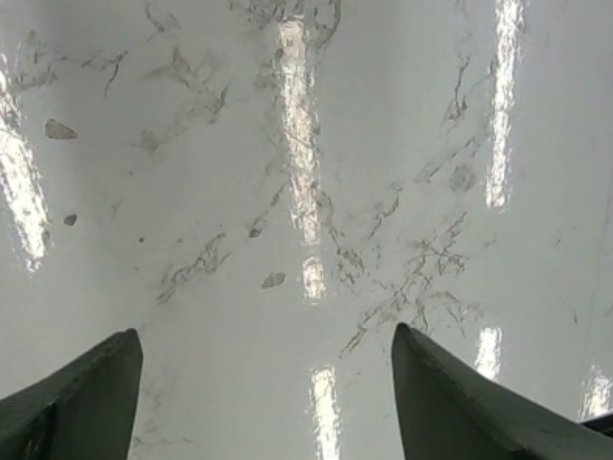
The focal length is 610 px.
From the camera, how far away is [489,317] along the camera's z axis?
12.07 inches

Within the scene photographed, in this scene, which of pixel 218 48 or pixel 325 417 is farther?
pixel 325 417

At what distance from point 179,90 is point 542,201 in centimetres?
17.3

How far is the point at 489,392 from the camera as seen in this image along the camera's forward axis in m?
0.102

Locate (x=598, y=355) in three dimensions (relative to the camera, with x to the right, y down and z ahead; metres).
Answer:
(0.161, 0.070, 0.341)

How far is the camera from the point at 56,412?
89 mm

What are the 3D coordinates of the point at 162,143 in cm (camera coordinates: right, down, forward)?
(-5.3, -3.2, 22.5)

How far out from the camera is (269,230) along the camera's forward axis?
25.2 centimetres

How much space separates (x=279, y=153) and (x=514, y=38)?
105 mm

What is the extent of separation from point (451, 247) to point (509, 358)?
3.20 inches

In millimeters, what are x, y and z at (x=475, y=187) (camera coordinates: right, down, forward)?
(74, -18, 275)

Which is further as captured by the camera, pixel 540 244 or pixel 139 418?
pixel 540 244

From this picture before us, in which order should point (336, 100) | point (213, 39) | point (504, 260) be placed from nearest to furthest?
1. point (213, 39)
2. point (336, 100)
3. point (504, 260)

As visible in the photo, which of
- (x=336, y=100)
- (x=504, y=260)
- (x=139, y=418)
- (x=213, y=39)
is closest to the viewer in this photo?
(x=213, y=39)

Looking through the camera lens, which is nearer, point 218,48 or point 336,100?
point 218,48

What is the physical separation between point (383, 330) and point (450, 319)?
1.38 inches

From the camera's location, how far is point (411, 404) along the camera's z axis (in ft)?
0.422

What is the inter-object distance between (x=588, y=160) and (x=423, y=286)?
0.310 feet

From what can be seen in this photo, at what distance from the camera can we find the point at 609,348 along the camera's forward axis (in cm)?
34.2

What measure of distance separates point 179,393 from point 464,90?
178mm

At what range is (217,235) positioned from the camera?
0.803ft

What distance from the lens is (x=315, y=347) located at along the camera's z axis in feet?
0.922

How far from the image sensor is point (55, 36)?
201 mm
